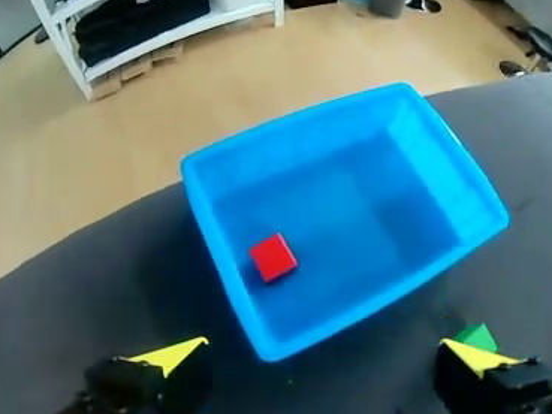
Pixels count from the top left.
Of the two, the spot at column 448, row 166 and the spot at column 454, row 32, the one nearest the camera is the spot at column 448, row 166.
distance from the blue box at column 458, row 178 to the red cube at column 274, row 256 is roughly 17.8 centimetres
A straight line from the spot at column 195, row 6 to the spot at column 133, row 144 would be 76.2 centimetres long.
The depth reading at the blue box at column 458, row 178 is 25.0 centimetres.
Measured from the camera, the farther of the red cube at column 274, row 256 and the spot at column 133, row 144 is the spot at column 133, row 144.
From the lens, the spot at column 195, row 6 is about 133.0 centimetres away.
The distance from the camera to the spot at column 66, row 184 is 119.8 centimetres.
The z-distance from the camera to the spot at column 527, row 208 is 28.7 centimetres.
